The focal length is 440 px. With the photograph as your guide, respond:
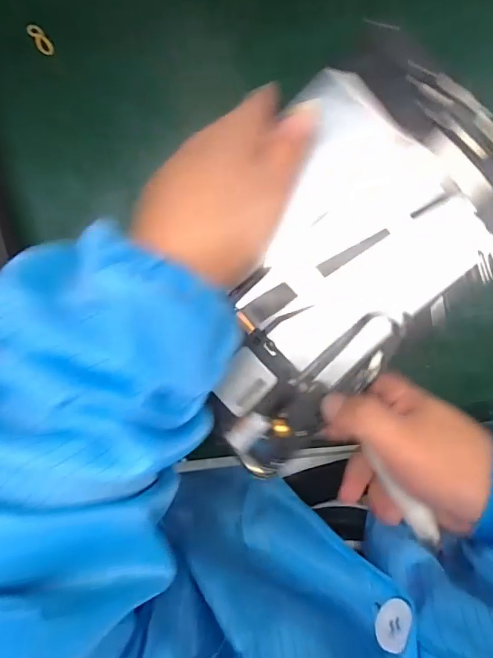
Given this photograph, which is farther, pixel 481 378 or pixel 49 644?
pixel 481 378

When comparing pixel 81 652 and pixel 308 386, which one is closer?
pixel 81 652

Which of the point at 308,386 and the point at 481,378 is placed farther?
the point at 481,378

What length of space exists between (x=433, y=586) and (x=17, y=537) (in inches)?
7.19

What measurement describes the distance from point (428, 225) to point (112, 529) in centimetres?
22.9

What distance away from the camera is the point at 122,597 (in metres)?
0.186

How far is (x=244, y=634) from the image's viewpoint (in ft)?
0.641

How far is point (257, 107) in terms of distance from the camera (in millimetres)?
226

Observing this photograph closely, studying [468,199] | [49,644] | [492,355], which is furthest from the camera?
[492,355]

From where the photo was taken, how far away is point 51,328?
0.518ft

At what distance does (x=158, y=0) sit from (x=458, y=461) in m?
0.406

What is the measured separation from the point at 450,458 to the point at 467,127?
18.5 cm

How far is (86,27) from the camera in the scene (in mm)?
339

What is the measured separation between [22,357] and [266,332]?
133mm

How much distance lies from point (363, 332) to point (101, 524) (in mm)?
163

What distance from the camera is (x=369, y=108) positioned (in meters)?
0.251

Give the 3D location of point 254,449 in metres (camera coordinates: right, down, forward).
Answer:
(0.005, 0.069, 0.257)

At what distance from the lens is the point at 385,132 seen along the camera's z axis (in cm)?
25.2

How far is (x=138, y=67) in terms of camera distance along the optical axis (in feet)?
1.193

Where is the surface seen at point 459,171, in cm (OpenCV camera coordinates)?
(12.5, -9.2, 24.9)

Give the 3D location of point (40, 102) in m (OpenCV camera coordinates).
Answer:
(-0.146, -0.163, 0.319)

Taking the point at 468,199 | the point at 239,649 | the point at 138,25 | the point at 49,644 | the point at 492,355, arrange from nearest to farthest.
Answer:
the point at 49,644 → the point at 239,649 → the point at 468,199 → the point at 492,355 → the point at 138,25

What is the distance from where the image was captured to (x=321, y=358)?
10.11 inches
